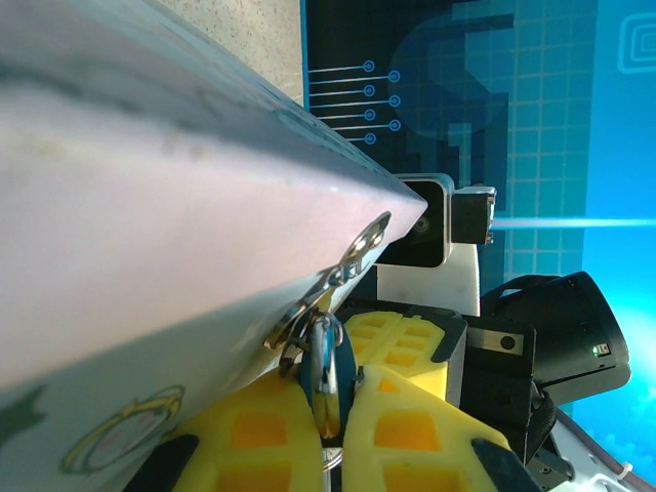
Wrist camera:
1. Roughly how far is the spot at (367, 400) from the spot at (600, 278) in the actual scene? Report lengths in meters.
0.651
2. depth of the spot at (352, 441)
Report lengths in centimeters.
6.1
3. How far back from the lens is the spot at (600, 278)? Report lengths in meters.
0.589
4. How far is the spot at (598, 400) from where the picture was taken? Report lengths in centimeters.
61.4
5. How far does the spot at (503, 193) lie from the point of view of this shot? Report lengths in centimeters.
60.3
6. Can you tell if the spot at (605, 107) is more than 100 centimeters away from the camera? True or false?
false
